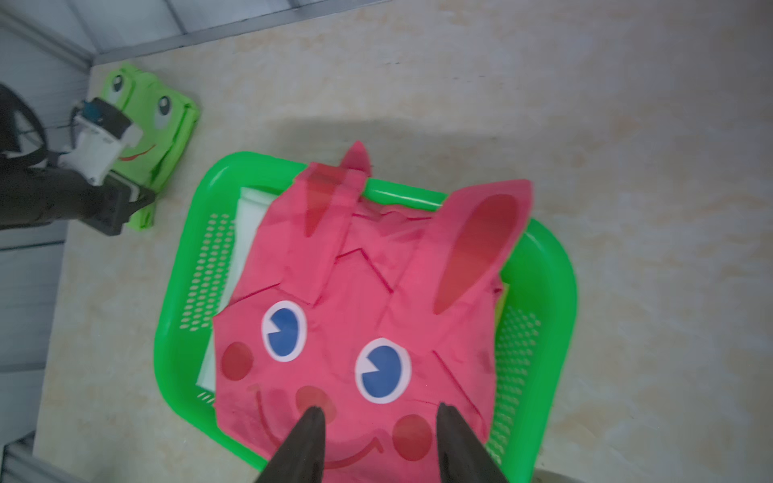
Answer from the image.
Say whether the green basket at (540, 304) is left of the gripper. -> No
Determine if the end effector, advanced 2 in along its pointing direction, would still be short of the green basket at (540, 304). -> Yes
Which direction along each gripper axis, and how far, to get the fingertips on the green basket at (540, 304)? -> Right by 4.6 in, down by 1.3 in and forward by 4.1 in
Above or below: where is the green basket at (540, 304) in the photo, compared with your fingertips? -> Above
